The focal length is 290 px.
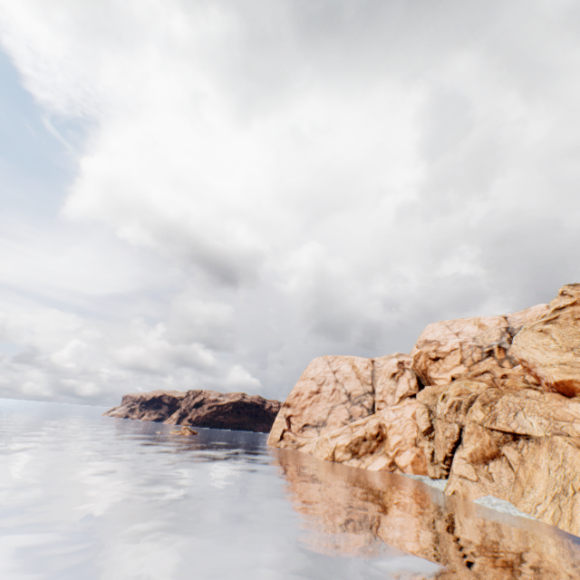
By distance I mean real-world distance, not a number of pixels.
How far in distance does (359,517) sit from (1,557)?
22685mm

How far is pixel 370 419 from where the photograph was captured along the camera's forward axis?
64.7m

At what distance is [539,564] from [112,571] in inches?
967

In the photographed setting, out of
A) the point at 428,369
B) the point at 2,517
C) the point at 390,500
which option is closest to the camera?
the point at 2,517

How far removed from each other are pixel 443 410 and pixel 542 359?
15951 mm

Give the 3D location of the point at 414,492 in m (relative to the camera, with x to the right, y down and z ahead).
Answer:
(15.17, 24.66, 35.31)

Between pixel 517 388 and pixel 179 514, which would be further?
pixel 517 388

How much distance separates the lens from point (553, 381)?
39844 millimetres

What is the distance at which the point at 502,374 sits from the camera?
4978cm

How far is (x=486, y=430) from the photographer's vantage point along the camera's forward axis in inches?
1517

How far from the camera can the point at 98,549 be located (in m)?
15.1

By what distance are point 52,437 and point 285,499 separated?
52.2 metres

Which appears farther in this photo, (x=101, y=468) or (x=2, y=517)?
(x=101, y=468)

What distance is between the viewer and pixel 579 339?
39500mm

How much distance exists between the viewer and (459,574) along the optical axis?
52.3 ft

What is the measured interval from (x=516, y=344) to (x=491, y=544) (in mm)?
34580

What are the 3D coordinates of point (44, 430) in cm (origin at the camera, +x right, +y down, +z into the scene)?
(-5323, 3060, 6297)

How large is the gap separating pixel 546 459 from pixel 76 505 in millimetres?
45492

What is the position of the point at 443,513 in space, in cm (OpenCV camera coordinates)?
(1453, 2114, 2744)

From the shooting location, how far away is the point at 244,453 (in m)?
55.9

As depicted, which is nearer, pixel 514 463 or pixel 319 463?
pixel 514 463

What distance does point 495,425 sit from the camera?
38531 mm

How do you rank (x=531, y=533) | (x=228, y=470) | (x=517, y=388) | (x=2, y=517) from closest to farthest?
(x=2, y=517) → (x=531, y=533) → (x=228, y=470) → (x=517, y=388)
